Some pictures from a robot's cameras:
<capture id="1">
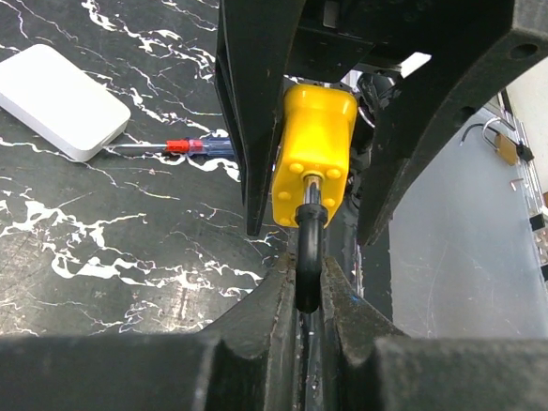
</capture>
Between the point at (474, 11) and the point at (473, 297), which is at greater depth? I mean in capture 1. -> the point at (473, 297)
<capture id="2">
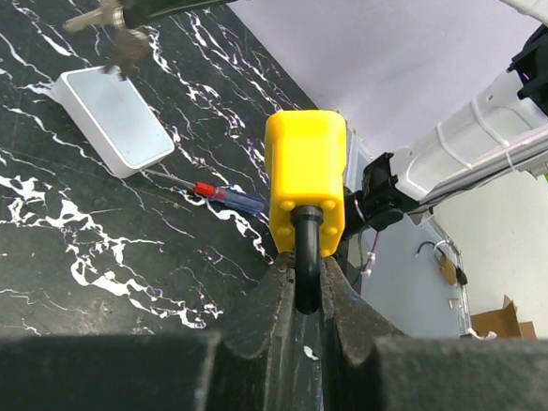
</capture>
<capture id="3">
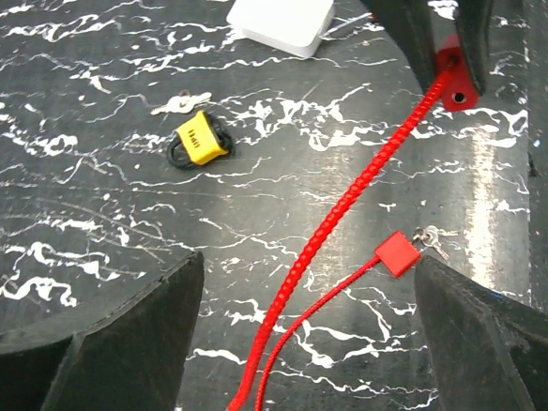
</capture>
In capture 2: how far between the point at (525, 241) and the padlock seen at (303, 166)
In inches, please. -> 116.1 in
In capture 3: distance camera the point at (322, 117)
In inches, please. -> 16.9 in
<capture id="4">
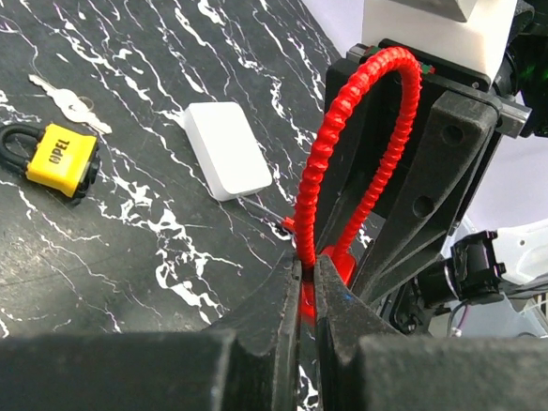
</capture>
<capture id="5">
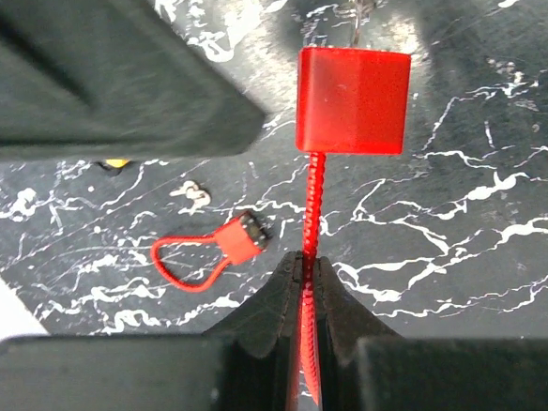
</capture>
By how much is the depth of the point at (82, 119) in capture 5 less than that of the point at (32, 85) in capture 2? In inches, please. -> 11.5 in
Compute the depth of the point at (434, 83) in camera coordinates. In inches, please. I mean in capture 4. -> 5.9 in
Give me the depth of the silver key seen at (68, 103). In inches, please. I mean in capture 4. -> 14.5 in
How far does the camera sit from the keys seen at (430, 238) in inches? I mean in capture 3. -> 14.7 in
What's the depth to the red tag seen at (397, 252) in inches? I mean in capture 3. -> 14.2 in
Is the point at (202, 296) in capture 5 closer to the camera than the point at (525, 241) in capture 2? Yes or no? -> yes
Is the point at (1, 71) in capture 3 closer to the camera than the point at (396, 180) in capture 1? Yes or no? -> no
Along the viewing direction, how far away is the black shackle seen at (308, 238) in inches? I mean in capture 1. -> 4.9 in
